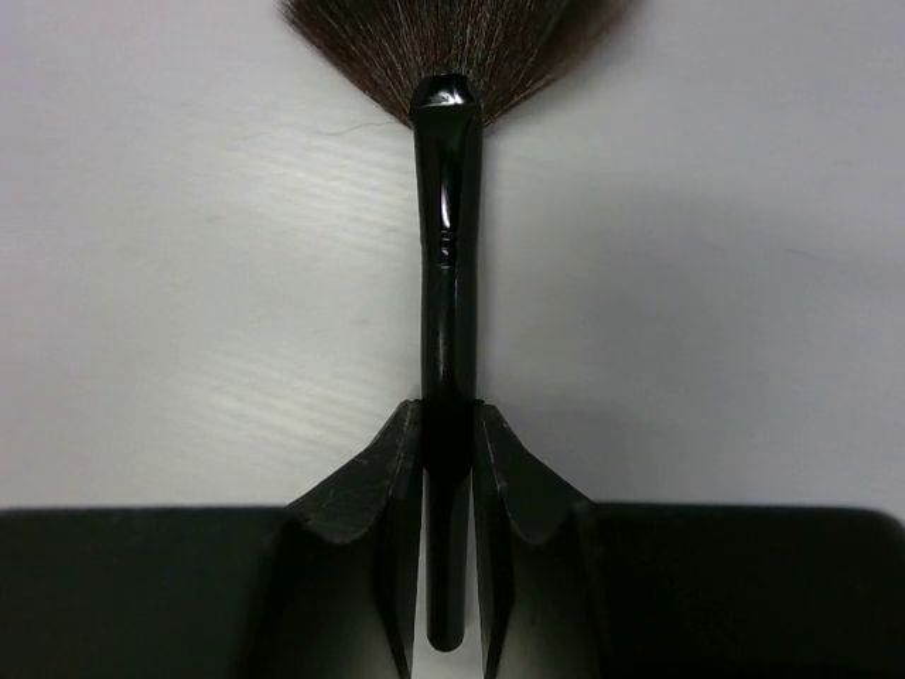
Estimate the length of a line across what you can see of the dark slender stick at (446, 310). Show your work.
Real size ≈ 14.8 cm
Edges: (446, 75), (446, 650)
Apparent size = 650 - 75 = 575 px
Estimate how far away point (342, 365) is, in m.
0.153
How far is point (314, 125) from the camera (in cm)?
14.5
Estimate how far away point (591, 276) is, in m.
0.144
